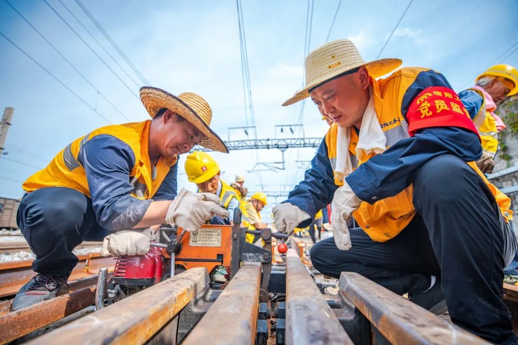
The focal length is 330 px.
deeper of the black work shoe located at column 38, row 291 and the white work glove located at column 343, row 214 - The black work shoe.
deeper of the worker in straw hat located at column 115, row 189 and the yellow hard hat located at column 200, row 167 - The yellow hard hat.
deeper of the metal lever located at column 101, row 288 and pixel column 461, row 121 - The metal lever located at column 101, row 288.
